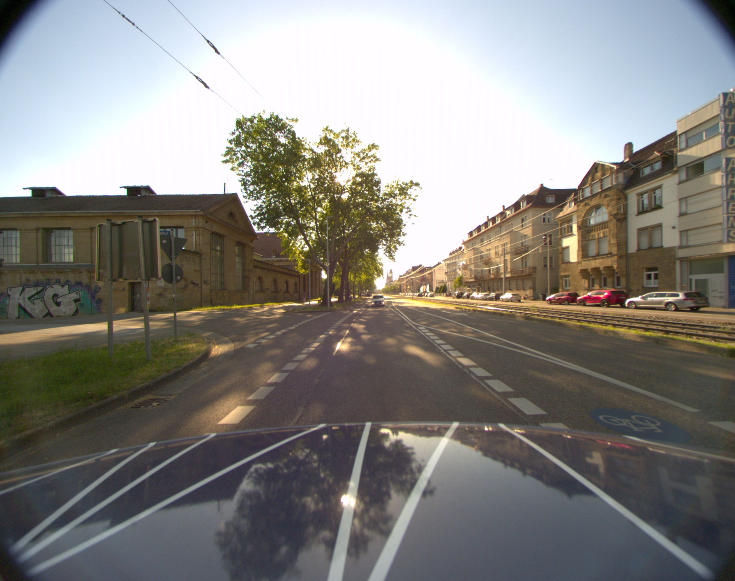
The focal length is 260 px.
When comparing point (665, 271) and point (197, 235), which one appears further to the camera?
point (665, 271)

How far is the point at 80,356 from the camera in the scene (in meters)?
5.99

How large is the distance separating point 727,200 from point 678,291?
781cm

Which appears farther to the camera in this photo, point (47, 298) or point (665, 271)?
point (665, 271)

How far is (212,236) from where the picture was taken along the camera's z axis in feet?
76.1

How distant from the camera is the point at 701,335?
930cm

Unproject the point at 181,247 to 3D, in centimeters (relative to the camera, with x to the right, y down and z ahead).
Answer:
(-545, -134, 751)

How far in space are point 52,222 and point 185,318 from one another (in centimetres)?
1911

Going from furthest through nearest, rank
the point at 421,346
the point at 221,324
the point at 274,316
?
the point at 274,316 → the point at 221,324 → the point at 421,346

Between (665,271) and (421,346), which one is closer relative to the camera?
(421,346)

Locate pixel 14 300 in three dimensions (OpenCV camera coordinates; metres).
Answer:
(-23.53, 0.49, 17.14)

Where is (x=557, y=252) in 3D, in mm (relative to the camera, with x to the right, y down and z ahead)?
(31097, -6640, 42486)

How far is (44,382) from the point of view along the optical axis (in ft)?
13.8

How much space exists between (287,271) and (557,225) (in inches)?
1780

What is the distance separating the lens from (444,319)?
542 inches

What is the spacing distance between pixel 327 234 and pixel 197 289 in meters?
16.9

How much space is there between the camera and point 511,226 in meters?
49.3

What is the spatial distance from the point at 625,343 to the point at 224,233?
27.8m

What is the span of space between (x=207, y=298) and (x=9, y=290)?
36.7ft

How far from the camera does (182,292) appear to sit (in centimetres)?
1913

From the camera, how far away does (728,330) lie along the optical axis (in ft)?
32.8

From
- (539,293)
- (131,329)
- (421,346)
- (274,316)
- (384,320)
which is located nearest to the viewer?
(421,346)

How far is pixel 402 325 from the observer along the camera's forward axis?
12.0 metres
